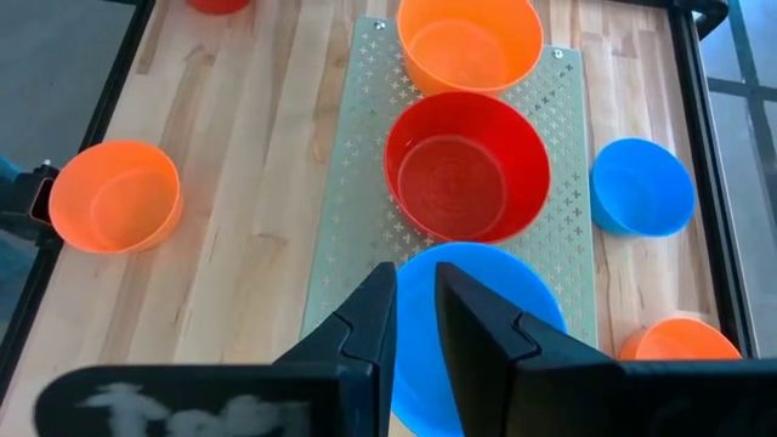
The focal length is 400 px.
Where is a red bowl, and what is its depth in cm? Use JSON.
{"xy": [465, 153], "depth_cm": 32.0}
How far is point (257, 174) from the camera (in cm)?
45.2
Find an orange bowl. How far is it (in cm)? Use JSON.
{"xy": [470, 41], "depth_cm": 35.4}
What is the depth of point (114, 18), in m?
1.443
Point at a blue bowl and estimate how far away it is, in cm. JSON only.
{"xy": [644, 200], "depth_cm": 47.9}
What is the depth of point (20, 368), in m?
0.370
